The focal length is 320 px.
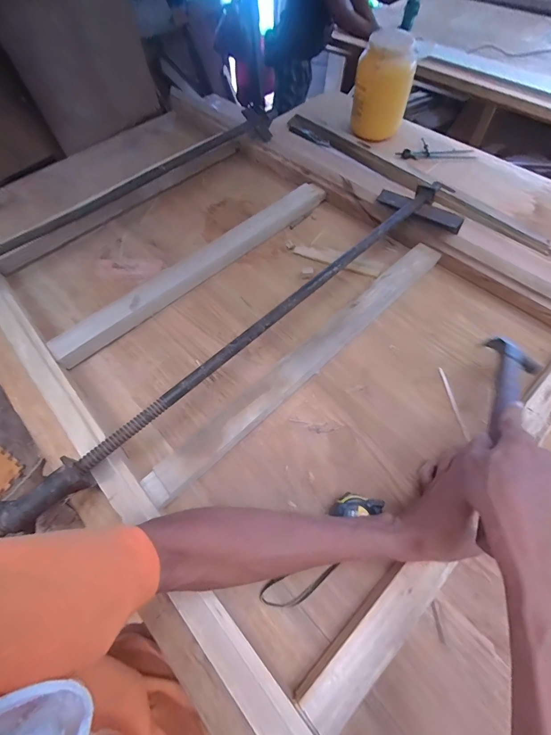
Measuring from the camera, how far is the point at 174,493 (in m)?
0.43

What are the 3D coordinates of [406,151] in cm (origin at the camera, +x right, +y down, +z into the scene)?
(40.3, -66.5, 100.0)

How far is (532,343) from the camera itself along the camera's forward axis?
542 millimetres

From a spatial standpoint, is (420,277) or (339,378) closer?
(339,378)

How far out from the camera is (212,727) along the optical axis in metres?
0.35

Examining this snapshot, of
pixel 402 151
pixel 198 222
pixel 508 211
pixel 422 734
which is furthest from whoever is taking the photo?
pixel 402 151

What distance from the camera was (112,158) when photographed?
0.94m

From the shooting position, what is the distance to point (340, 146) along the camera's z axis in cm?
98.0

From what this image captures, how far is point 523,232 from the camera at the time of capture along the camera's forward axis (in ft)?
2.50

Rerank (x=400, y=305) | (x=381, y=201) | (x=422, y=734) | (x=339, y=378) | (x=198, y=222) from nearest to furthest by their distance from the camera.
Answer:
(x=422, y=734), (x=339, y=378), (x=400, y=305), (x=381, y=201), (x=198, y=222)

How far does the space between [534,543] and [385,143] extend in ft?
3.79

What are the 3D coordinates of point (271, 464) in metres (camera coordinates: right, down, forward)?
(-0.006, 0.139, 0.463)

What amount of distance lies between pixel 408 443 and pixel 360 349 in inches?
6.59

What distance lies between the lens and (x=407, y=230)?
2.069 ft

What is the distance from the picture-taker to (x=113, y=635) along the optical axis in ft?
0.76

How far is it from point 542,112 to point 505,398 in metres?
2.23

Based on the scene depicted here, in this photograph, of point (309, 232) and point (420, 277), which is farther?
point (309, 232)

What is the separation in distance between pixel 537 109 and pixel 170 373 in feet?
8.01

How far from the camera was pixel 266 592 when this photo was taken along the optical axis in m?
0.39

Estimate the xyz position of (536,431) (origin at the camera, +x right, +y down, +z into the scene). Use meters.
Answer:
(0.355, 0.088, 0.441)

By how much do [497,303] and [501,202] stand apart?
514 millimetres

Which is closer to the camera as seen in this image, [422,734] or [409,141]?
[422,734]

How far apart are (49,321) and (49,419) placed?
0.810 ft
